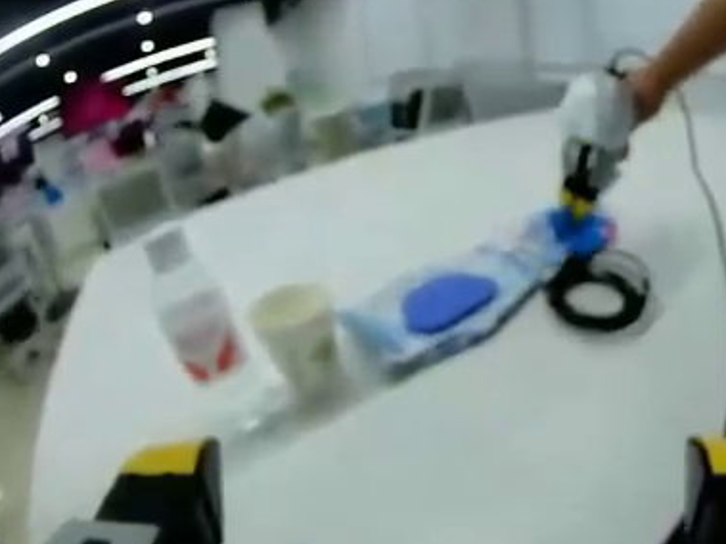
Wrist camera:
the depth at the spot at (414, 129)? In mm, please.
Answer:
The camera is 2585 millimeters from the spot at (414, 129).
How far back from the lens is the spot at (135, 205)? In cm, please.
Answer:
I'd say 199.7 centimeters.
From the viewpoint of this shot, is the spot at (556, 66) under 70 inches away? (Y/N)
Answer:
N
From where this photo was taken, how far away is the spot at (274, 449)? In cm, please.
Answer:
Roughly 30.1 centimeters.
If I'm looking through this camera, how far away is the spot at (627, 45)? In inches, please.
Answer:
70.1 inches or so.
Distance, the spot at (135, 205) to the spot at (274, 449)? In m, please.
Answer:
It comes to 2.144 meters.
